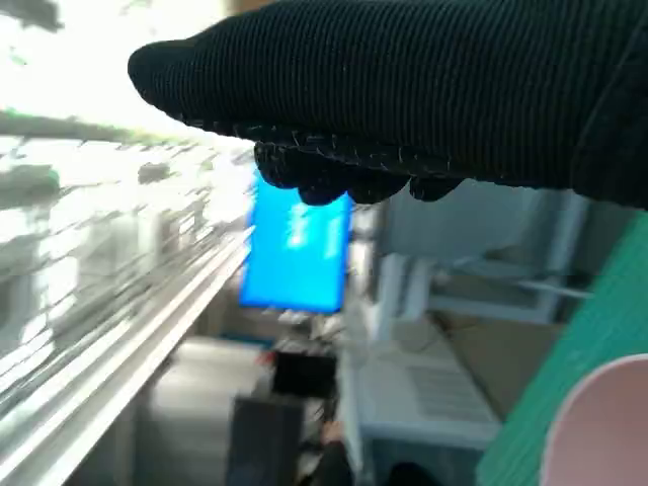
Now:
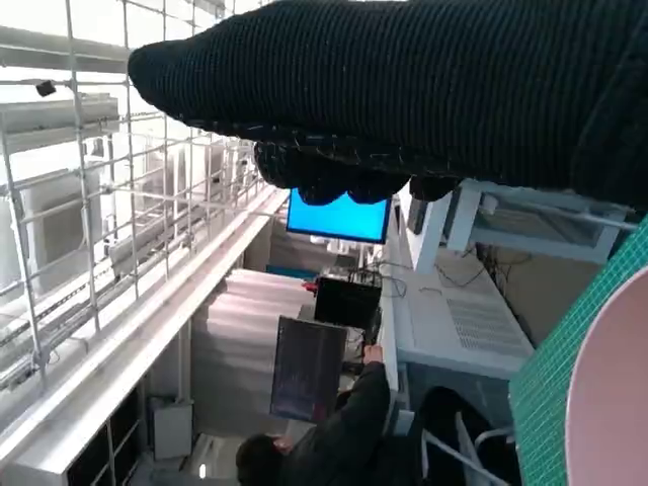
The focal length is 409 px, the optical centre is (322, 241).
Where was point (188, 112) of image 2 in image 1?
on the gripper
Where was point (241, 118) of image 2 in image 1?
on the gripper
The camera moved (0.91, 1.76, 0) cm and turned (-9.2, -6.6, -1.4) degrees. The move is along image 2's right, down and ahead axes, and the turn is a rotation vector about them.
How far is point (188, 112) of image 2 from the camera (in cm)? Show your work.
In image 1: it moves with the camera, so can't triangulate
Depth by eye ~ 8.8 cm
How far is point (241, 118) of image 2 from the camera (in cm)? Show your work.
In image 1: it moves with the camera, so can't triangulate
Depth by eye ~ 8.7 cm
